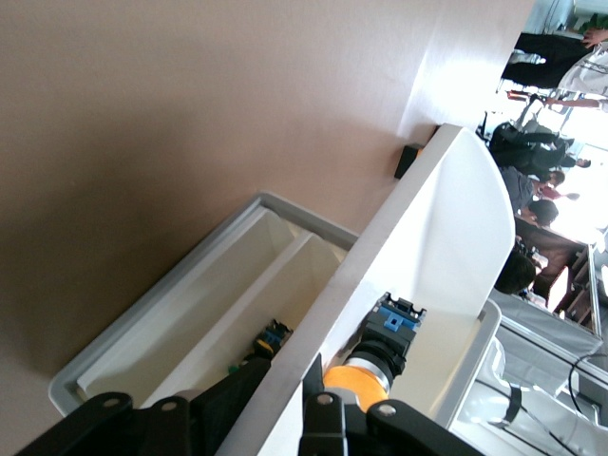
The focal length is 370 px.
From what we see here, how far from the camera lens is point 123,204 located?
0.998ft

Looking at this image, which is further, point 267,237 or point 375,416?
point 267,237

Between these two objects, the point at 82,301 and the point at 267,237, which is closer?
the point at 82,301

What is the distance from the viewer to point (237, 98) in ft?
1.155

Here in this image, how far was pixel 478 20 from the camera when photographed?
31.66 inches

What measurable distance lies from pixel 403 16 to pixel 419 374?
48.9 centimetres

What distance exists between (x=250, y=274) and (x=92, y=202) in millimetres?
188

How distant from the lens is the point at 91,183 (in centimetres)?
27.4

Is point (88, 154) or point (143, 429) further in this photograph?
point (88, 154)

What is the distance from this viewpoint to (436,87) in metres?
0.778

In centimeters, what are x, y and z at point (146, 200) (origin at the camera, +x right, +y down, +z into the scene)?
(-14.0, -2.7, 32.1)

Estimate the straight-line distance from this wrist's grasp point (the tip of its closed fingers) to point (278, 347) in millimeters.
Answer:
243

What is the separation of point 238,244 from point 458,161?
0.823 ft

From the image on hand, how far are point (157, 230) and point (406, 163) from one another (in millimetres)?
592

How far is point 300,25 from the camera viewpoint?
375 millimetres

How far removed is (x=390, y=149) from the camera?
28.87 inches

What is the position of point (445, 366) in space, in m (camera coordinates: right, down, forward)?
(0.117, 0.114, 0.311)

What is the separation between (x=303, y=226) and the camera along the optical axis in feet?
1.366

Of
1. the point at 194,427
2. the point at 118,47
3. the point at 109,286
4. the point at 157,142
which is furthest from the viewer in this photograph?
the point at 109,286

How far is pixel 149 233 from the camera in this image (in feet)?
1.116

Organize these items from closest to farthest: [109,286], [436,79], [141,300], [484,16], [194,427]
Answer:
[194,427] < [109,286] < [141,300] < [436,79] < [484,16]

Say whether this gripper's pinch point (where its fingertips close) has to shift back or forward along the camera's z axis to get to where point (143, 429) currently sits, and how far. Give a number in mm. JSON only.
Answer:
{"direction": "back", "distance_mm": 62}

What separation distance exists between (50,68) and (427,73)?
0.649 meters

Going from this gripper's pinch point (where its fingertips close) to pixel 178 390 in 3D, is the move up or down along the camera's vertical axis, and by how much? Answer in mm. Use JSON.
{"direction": "down", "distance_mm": 76}

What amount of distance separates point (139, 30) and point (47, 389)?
0.312 metres

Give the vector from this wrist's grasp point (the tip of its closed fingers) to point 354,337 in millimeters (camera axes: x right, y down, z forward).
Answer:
(38, -1, 50)

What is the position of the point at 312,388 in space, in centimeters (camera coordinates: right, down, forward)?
(0.2, 5.5, 12.9)
